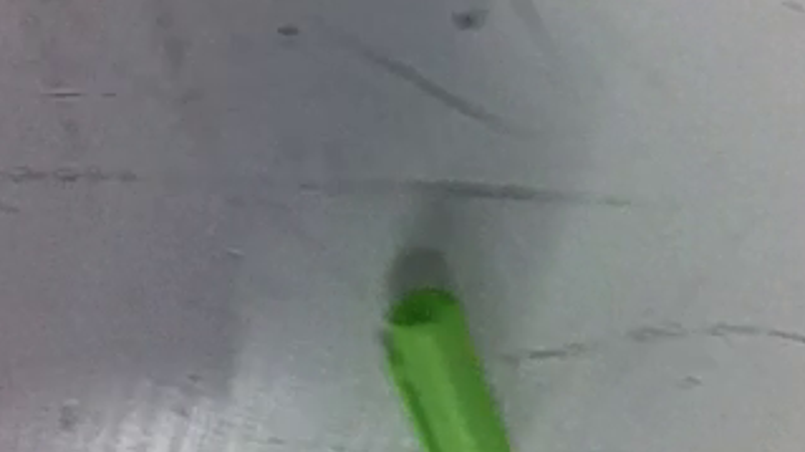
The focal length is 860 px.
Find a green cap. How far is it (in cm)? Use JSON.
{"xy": [435, 367], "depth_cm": 13.1}
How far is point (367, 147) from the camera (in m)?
0.125
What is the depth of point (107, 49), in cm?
10.5
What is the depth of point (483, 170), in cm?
13.4
